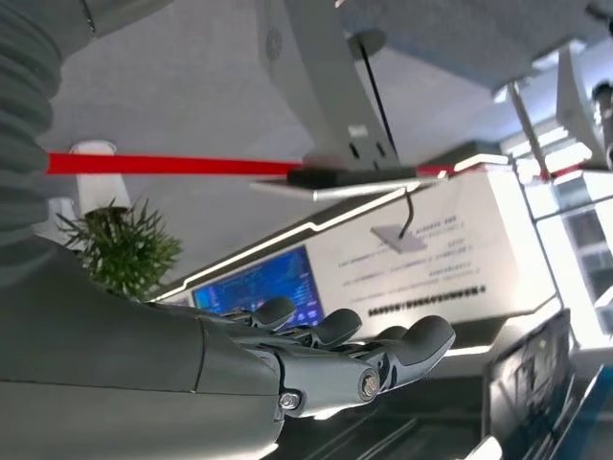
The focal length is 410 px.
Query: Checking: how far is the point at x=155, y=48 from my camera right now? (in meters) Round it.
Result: About 1.95m
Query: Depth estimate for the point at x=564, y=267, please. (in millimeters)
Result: About 5165mm
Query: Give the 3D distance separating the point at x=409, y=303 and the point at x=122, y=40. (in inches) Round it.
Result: About 193in
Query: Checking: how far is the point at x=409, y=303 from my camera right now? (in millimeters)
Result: About 5774mm
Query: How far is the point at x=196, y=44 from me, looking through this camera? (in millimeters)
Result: About 2001mm
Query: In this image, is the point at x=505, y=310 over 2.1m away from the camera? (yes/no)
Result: Yes
